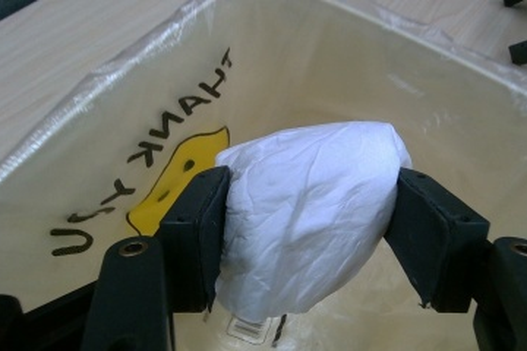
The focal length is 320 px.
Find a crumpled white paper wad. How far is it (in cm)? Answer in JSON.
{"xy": [309, 220], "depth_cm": 8.7}
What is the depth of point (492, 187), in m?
0.138
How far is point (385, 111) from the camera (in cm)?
15.6
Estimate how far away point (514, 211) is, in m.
0.128
